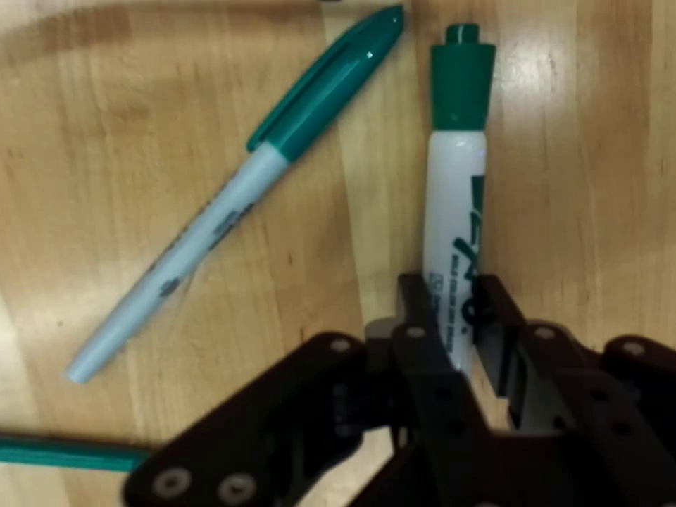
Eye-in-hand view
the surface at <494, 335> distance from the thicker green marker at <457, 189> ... 4.3 cm
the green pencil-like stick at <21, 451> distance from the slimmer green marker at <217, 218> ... 9.5 cm
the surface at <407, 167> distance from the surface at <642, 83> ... 8.4 cm
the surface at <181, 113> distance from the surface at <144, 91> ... 1.1 cm
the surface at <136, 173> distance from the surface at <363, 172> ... 6.8 cm
